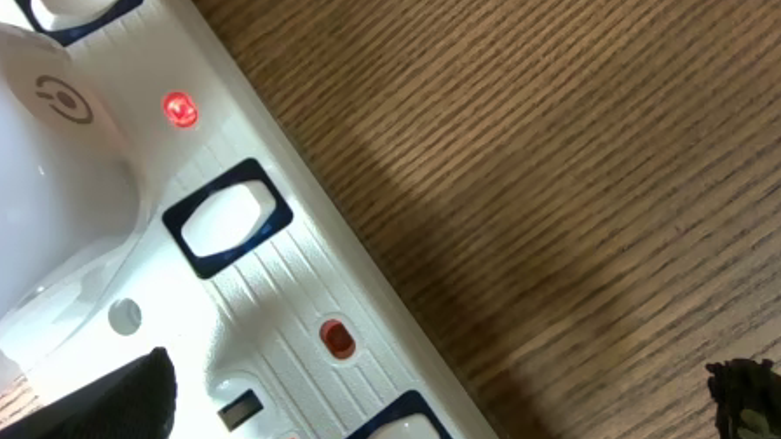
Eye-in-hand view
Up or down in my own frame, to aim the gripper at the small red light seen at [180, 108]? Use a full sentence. For pointing at the small red light seen at [180, 108], the required vertical shift in gripper coordinates is up.
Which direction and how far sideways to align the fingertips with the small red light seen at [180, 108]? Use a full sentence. The side offset from the fingertips to the small red light seen at [180, 108] works out to 0.053 m left.
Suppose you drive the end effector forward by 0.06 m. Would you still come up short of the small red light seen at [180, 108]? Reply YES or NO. NO
